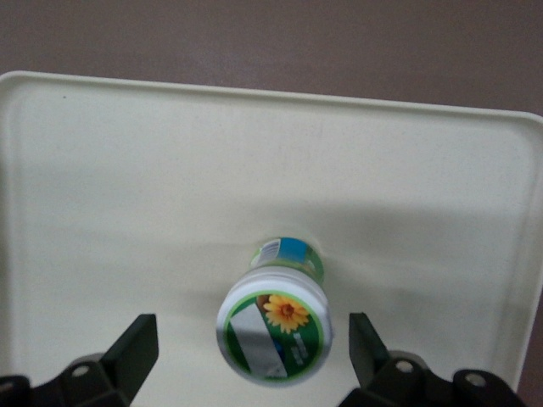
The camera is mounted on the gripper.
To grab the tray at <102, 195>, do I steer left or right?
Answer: Left!
